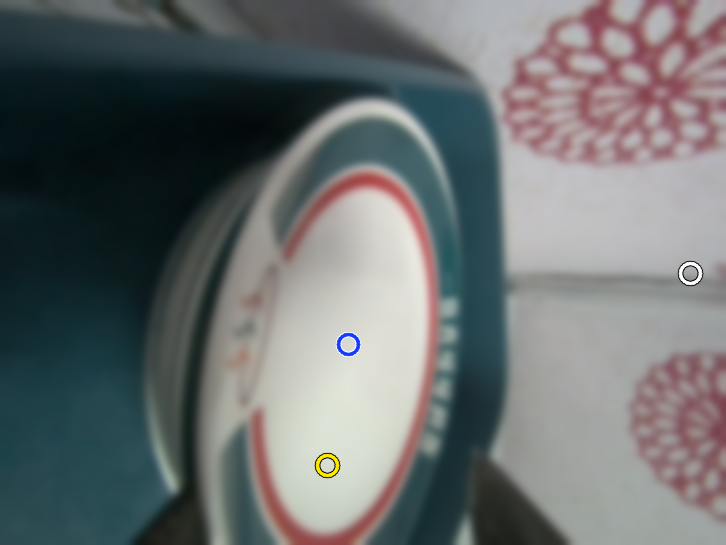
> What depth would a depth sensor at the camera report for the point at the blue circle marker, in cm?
Around 15.0 centimeters.
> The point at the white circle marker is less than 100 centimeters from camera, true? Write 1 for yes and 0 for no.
1
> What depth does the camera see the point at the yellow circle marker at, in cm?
Somewhere near 14.4 centimeters.
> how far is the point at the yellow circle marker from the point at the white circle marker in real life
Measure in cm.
Somewhere around 60.1 centimeters.
